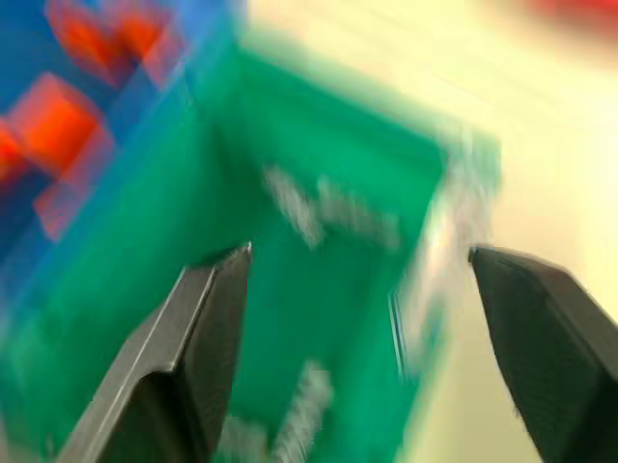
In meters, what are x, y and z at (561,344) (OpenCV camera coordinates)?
(0.044, 0.019, 0.064)

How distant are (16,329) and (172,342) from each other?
0.250 ft

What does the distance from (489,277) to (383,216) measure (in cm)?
9.0

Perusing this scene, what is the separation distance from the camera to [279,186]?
0.614 feet

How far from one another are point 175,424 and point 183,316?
0.057ft

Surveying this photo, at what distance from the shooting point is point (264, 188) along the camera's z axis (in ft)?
0.618

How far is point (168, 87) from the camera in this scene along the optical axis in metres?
0.134

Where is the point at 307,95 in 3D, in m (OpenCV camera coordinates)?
(0.001, -0.051, 0.141)

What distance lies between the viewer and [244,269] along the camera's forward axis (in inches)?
3.62

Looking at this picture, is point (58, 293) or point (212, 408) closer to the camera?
point (212, 408)

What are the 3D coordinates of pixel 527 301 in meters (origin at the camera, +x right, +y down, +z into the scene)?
(0.044, 0.014, 0.074)

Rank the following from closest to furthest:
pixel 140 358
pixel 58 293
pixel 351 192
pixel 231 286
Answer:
pixel 140 358 → pixel 231 286 → pixel 58 293 → pixel 351 192

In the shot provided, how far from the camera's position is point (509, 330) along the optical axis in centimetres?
8.1

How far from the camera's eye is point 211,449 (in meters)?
0.068

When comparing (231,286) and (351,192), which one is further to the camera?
(351,192)

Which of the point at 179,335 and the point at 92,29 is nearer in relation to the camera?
the point at 179,335

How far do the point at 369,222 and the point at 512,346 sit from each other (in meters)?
0.110

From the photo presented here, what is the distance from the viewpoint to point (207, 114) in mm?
152

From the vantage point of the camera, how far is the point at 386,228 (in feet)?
0.606

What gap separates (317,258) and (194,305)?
117 millimetres

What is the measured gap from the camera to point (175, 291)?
2.72 inches

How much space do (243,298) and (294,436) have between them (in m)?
0.090

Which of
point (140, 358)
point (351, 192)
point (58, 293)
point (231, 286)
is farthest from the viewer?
point (351, 192)
